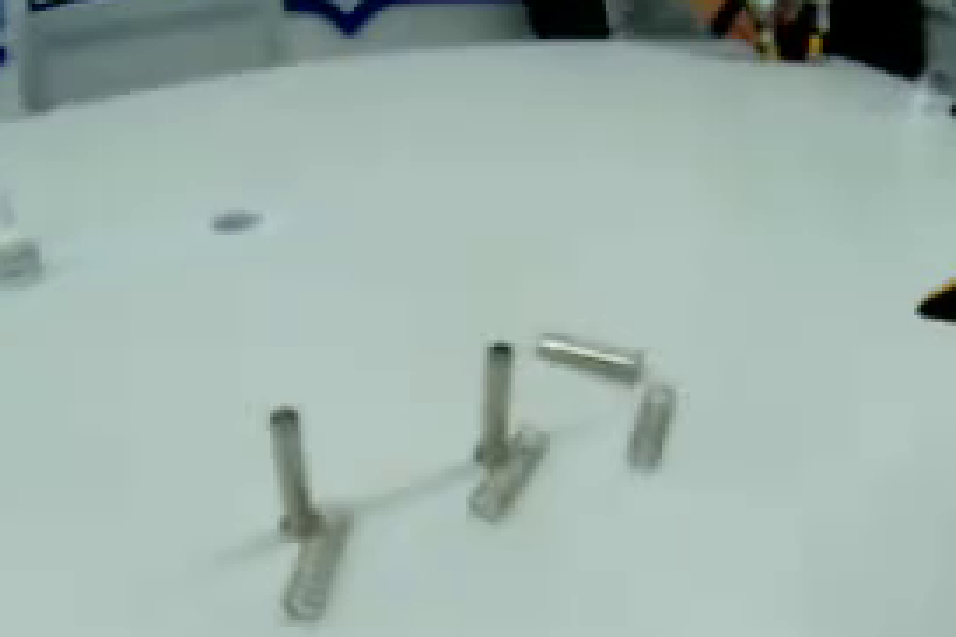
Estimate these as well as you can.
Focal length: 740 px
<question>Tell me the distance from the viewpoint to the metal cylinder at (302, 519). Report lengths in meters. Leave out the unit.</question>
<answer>0.288</answer>
